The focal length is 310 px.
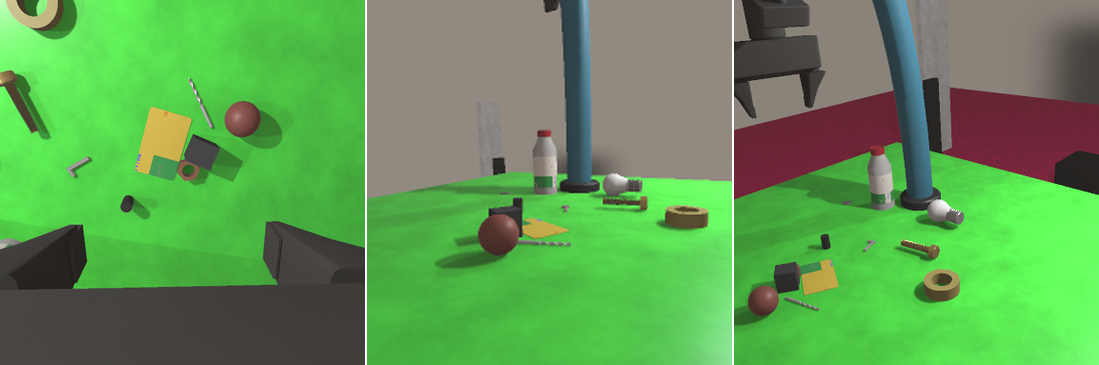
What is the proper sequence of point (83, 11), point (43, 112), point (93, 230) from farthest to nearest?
point (93, 230) > point (43, 112) > point (83, 11)

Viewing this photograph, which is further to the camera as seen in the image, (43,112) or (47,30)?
(43,112)

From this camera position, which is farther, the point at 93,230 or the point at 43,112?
the point at 93,230

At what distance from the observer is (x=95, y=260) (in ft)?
1.450

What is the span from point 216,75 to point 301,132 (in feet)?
0.434

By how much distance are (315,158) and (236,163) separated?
4.21 inches

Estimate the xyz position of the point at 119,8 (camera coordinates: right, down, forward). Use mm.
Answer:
(-71, -197, 346)

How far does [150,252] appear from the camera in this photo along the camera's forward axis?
0.442 metres

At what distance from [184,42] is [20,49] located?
190 mm

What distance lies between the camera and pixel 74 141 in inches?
15.33

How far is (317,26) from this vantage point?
0.361 meters

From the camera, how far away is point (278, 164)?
41.1 cm

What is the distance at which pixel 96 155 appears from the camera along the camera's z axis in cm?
39.6

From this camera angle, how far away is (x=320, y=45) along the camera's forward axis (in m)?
0.368

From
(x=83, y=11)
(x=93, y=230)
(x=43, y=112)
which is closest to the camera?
(x=83, y=11)

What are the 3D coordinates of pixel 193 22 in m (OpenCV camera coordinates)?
(0.012, -0.185, 0.354)

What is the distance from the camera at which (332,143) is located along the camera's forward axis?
1.328ft

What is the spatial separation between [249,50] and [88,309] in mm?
370

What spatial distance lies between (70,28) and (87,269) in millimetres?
319

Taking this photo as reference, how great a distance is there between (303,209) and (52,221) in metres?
0.350

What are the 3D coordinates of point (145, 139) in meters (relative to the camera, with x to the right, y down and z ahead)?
(-0.047, -0.055, 0.391)

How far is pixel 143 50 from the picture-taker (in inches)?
14.20

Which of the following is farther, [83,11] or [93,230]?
[93,230]
